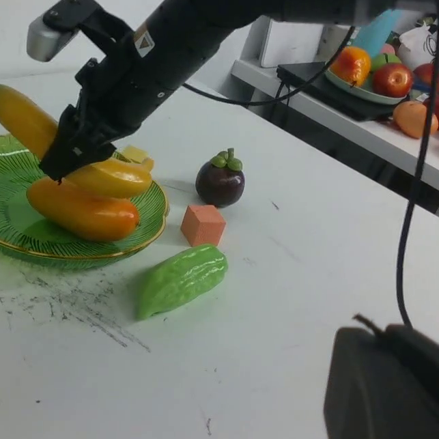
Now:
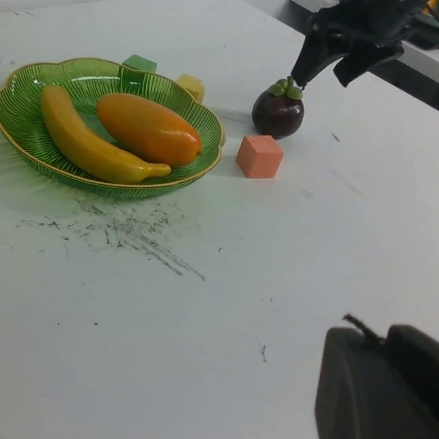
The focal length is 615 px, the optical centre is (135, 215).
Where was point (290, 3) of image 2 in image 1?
[232, 77]
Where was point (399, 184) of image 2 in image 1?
[336, 251]
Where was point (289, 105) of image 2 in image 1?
[230, 176]
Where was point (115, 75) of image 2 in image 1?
hidden
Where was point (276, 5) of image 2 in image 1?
[218, 79]
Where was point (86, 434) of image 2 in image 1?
out of view
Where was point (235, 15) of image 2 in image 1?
hidden
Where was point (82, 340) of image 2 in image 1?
[24, 418]
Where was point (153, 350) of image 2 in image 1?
[97, 426]
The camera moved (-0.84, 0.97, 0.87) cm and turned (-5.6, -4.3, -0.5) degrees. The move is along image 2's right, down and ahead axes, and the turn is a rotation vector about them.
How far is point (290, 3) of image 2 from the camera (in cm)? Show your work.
Match in image 1: (232, 77)
Lens distortion: small
Without the rotation = (232, 77) rotated by (5.6, 4.3, 0.5) degrees = (285, 11)
Disparity in y = 11 - 3 = 8 px, too small to triangulate
Estimated depth ≈ 135.3 cm
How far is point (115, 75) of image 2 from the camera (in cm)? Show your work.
Match in image 1: hidden, so can't triangulate
Estimated depth ≈ 73.9 cm
